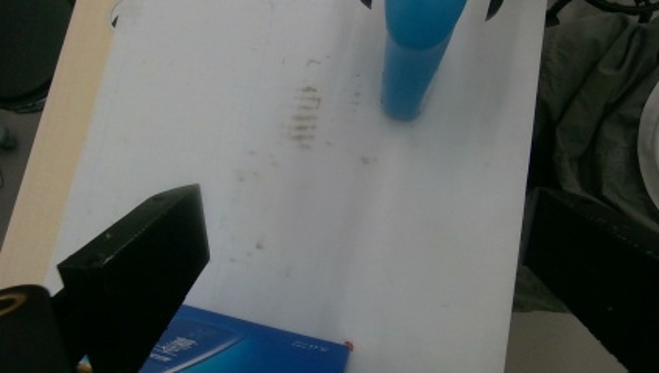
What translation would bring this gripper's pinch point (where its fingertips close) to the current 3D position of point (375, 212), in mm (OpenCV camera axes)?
(37, 19, 234)

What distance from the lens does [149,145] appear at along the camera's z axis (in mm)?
393

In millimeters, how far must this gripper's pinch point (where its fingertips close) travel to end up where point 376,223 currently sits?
238

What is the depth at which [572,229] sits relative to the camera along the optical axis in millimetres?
76

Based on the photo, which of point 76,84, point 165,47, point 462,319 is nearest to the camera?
point 462,319

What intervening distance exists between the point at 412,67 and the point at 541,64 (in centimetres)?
30.5

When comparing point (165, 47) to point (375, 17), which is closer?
point (375, 17)

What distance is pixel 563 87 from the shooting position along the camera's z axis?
1.433 ft

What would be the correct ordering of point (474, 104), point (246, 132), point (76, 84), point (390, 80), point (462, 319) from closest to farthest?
point (390, 80), point (462, 319), point (474, 104), point (246, 132), point (76, 84)

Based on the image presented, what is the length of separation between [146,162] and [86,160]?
80 millimetres

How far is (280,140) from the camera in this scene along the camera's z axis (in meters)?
0.373

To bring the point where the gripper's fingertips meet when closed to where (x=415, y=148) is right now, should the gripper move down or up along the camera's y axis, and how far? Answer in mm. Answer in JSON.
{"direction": "up", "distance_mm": 48}

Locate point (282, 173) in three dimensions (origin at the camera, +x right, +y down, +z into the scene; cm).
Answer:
(-5.2, -1.5, 36.7)

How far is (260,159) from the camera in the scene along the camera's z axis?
0.373m

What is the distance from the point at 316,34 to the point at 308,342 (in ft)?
1.081

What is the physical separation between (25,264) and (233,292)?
0.273 meters

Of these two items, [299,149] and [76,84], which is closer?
[299,149]

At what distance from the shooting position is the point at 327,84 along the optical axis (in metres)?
0.376

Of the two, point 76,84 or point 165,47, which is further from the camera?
point 76,84

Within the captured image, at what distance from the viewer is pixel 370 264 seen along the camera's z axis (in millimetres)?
340

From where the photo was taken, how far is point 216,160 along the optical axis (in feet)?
1.244

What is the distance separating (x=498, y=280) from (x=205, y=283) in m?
0.296

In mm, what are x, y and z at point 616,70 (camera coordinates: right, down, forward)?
(357, -145, 417)

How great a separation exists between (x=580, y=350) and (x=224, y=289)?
3.399 ft

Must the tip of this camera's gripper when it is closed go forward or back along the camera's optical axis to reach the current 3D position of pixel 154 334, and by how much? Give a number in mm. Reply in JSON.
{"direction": "back", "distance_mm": 40}

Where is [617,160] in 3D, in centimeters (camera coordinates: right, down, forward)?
(35.7, -3.2, 41.4)

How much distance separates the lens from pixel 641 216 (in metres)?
0.390
